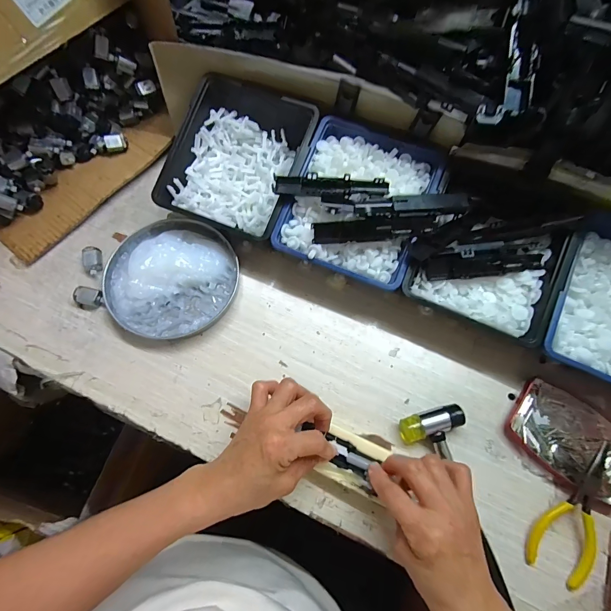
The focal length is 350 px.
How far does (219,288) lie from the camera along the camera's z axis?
39.9 cm

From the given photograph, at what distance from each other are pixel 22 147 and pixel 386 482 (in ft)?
1.721

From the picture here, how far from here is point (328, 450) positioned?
0.292m

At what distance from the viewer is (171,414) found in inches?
13.75

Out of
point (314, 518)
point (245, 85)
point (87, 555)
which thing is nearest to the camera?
point (87, 555)

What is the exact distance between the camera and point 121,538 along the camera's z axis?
0.252m

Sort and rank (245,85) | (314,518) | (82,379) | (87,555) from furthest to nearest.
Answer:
(245,85)
(82,379)
(314,518)
(87,555)

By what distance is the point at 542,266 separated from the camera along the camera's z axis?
14.10 inches

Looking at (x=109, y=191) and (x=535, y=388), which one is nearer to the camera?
(x=535, y=388)

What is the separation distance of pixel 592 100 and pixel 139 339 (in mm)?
476

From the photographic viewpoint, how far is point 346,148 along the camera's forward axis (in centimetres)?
37.8

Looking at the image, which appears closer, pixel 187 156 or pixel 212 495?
pixel 212 495

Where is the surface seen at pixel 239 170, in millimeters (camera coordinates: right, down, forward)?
(-80, -163, 418)

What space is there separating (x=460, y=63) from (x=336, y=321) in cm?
27.5

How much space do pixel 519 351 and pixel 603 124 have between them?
0.740 ft

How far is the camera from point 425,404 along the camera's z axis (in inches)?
14.16

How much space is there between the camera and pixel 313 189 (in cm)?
36.0

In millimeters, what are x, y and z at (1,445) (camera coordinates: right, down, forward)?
(-618, 285, 703)

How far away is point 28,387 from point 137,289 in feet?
0.506

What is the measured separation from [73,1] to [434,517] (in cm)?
56.9

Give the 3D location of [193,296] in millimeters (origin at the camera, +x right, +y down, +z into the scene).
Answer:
(-128, -10, 395)

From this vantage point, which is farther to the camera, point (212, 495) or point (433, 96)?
point (433, 96)

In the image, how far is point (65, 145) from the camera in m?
0.425
